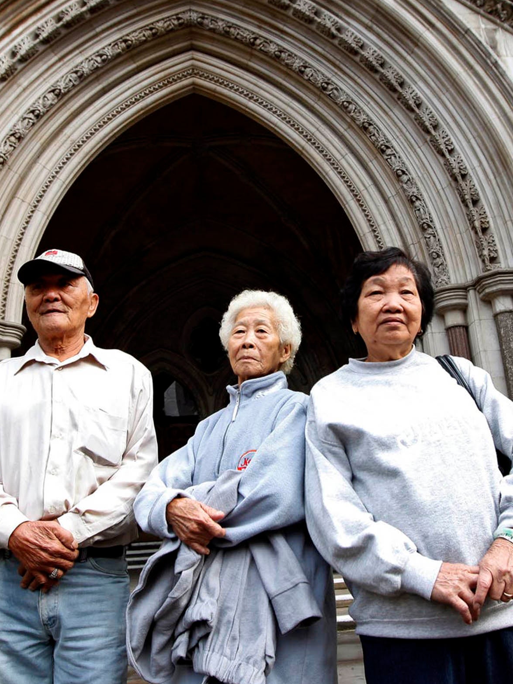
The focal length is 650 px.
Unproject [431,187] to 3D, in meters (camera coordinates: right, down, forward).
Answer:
(1.72, -1.51, 6.32)

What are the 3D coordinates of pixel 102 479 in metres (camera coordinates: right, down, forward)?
(-0.40, 0.36, 1.71)

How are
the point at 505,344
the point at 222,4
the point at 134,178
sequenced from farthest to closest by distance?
1. the point at 134,178
2. the point at 222,4
3. the point at 505,344

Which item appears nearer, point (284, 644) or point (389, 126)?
point (284, 644)

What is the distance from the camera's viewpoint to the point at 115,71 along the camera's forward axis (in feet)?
22.3

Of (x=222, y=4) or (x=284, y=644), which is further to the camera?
(x=222, y=4)

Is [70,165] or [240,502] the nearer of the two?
[240,502]

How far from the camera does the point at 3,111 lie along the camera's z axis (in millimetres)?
6283

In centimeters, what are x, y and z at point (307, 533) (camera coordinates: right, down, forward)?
(12, 44, 150)

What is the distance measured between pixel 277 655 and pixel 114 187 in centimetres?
1017

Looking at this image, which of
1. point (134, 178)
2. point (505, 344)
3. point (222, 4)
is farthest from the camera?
point (134, 178)

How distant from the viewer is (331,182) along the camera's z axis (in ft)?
21.8

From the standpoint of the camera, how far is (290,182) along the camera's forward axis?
10.9 metres

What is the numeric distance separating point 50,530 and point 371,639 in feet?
2.50

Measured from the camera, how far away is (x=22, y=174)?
20.8 feet

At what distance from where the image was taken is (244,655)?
135 centimetres

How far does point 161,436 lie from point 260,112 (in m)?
6.60

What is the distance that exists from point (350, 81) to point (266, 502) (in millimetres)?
6129

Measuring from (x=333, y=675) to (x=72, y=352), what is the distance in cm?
106

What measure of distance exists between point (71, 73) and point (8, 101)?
2.31 ft

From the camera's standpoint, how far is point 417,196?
20.7 ft

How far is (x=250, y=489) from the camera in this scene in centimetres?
143

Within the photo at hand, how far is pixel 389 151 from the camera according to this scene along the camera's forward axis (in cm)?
645
